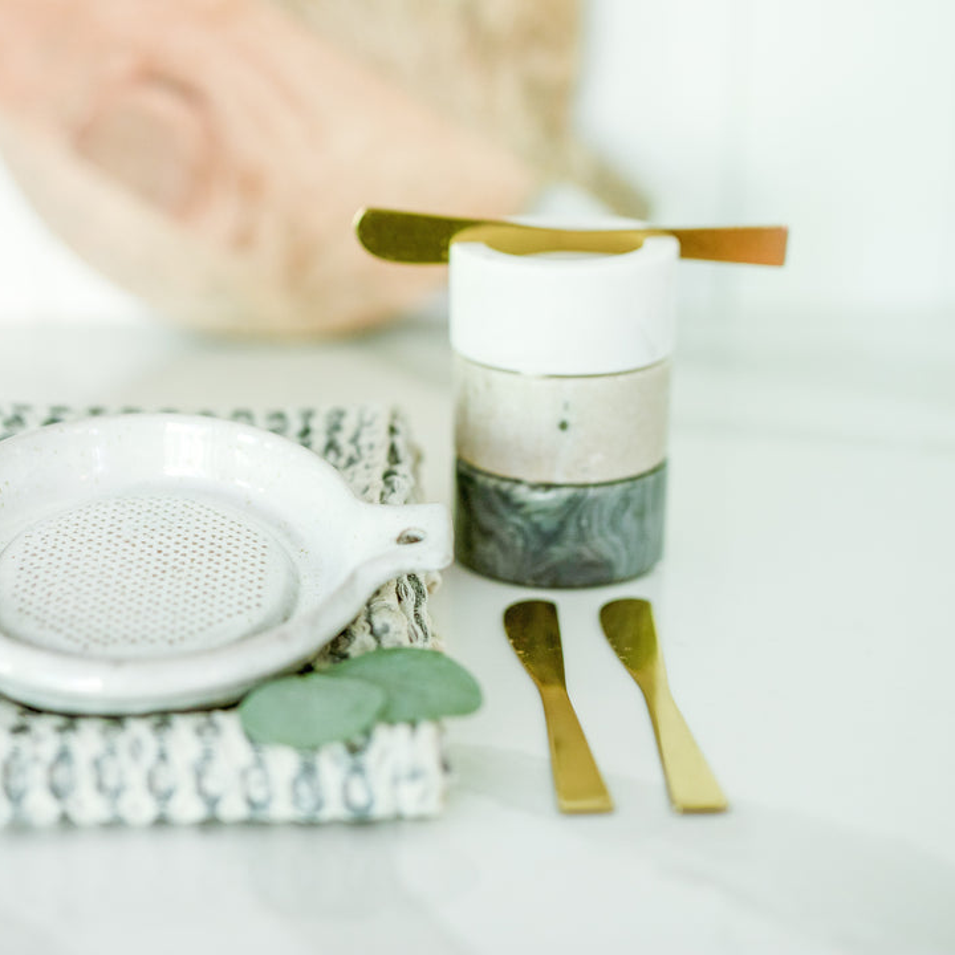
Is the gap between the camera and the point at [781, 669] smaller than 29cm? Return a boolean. false
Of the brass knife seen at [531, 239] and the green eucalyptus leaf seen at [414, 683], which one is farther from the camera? the brass knife
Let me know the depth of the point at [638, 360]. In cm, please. ~58.2cm
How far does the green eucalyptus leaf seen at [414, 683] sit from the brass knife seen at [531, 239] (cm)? ~16.4cm
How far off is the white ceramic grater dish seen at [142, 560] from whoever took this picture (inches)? ~21.2in
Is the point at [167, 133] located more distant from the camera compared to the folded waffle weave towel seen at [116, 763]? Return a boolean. true
